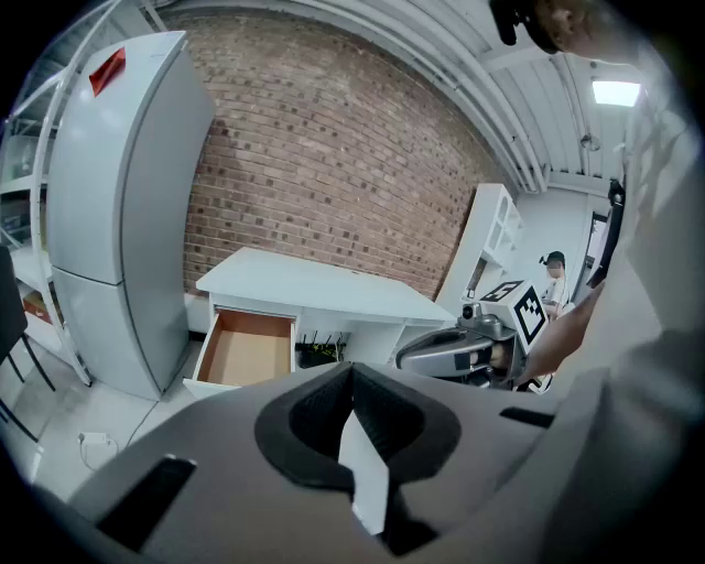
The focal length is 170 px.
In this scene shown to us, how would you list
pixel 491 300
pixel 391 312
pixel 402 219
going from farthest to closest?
pixel 402 219, pixel 391 312, pixel 491 300

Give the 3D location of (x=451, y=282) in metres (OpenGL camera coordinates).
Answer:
(1.026, 0.005, -1.563)

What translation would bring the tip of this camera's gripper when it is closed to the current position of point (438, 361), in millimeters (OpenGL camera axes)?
(85, -31, -45)

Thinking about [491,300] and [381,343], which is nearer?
[491,300]

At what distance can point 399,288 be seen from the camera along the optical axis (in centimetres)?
119.1

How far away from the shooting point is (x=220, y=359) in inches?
18.59

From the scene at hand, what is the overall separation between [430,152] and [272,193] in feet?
4.143

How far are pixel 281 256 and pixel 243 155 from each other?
2.123 ft

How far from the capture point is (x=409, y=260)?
4.624ft

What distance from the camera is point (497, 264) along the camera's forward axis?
1608 millimetres

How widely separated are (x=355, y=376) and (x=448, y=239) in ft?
5.843

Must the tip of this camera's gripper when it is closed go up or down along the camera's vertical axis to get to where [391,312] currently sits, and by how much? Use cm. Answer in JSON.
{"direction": "down", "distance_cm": 7.6}

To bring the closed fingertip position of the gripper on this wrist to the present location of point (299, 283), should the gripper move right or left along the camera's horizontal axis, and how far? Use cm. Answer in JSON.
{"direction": "left", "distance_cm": 22.8}

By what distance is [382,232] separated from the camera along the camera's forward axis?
121.8cm

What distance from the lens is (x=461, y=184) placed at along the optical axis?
130.8cm

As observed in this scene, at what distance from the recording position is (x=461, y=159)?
1.202m

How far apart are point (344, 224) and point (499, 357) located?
1.087m

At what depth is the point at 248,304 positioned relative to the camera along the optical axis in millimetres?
517

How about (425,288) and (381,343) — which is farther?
(425,288)

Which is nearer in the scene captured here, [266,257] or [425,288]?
[266,257]

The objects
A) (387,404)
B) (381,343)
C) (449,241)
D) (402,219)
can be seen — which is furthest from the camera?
(449,241)

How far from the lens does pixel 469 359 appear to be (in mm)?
146

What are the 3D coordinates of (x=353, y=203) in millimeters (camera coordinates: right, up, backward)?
(10, 539, -1054)

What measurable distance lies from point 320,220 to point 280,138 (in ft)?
1.862

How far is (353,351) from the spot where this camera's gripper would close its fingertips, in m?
1.233

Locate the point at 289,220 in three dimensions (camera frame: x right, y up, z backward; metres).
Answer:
(-0.386, 0.385, -0.955)

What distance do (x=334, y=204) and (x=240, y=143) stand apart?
0.684 metres
